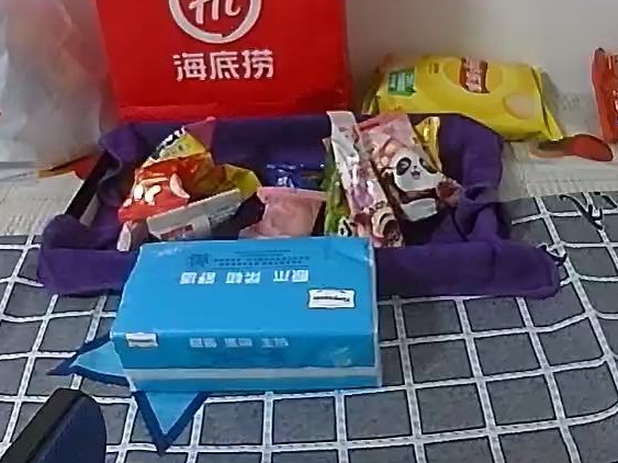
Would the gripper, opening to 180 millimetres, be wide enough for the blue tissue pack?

yep

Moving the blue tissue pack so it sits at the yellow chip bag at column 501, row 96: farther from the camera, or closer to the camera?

farther

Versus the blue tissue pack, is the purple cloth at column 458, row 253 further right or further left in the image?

right

